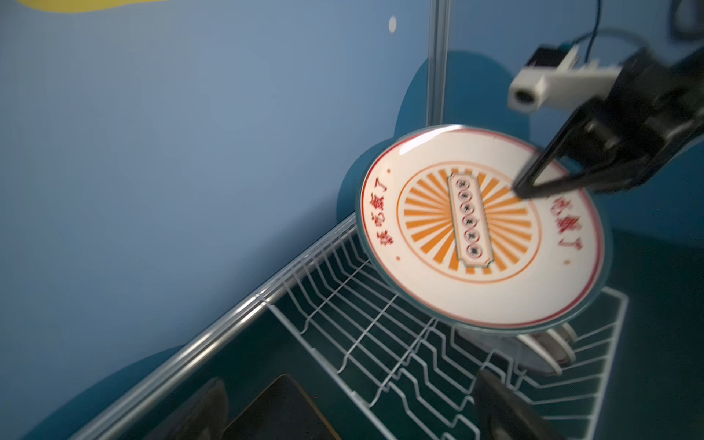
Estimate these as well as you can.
<question>Camera distance of the spot at (147, 27)? Use metres.</question>
<answer>0.27 meters</answer>
<question>how much further is the spot at (249, 226) than the spot at (221, 83) from the cam
Use metres.</question>
<answer>0.11 meters</answer>
<question>Please estimate how far the spot at (357, 102) lies from the spot at (147, 27). Use metres.</question>
<answer>0.34 meters</answer>
<question>Give an estimate of the distance between the spot at (299, 198) and the spot at (249, 226). Use metres.</question>
<answer>0.11 meters</answer>
<question>Check which of the spot at (299, 198) and the spot at (541, 85) is farther from the camera.</question>
<answer>the spot at (299, 198)</answer>
<question>between the spot at (455, 239) and the spot at (357, 102) which is further from camera</question>
<answer>the spot at (357, 102)</answer>
